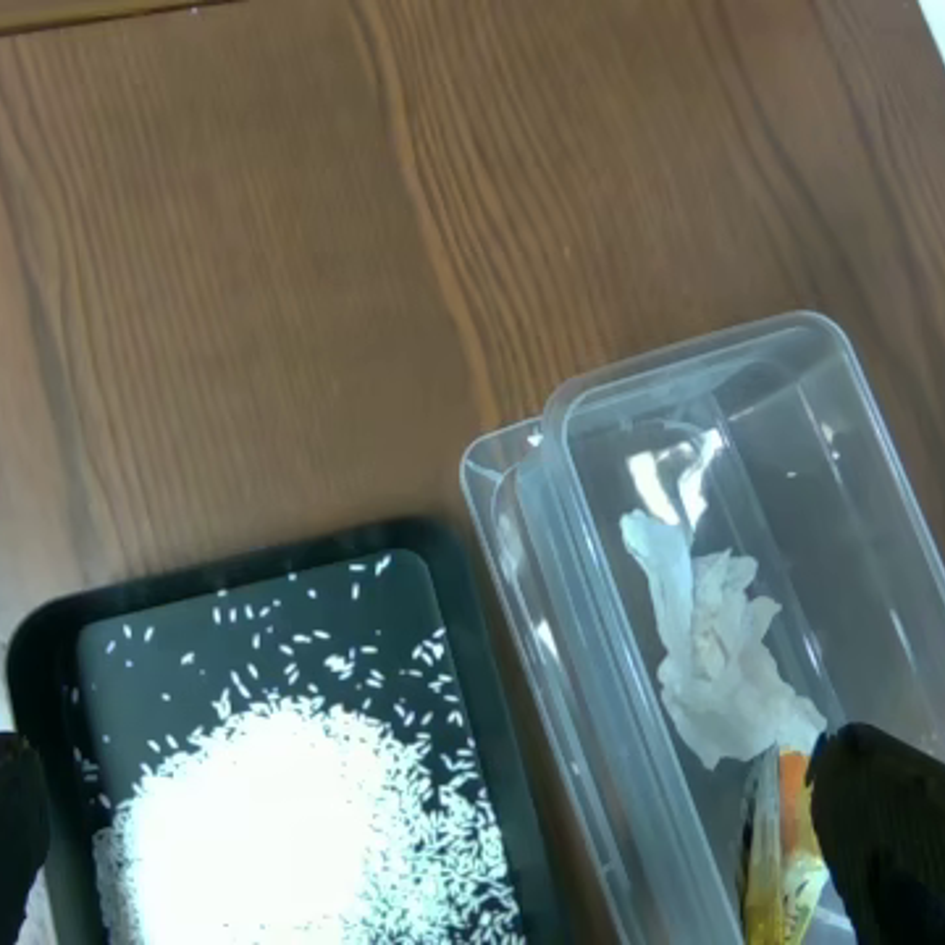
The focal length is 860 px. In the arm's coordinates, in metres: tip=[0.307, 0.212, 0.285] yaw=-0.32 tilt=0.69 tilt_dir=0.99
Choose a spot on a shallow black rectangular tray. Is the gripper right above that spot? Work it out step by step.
Shallow black rectangular tray: pixel (45, 678)
Going straight down, the gripper lands at: (283, 682)
Offset right in the image ≈ -0.100 m
Offset up in the image ≈ 0.000 m
Image right, in the arm's axes = (cos(yaw), sin(yaw)) = (cos(-0.32), sin(-0.32)) = (0.949, -0.315)
Image up, in the arm's axes = (-sin(yaw), cos(yaw)) = (0.315, 0.949)
Move = offset right × image right + offset up × image up = -0.100 × (0.949, -0.315) + 0.000 × (0.315, 0.949) = (-0.095, 0.032) m
Target = tip + move = (0.307, 0.212) + (-0.095, 0.032) = (0.212, 0.244) m
Distance to move = √((-0.095)² + 0.032²) = 0.100 m
Lined up (within 0.02 m)? 0.100 ≥ 0.02, so no
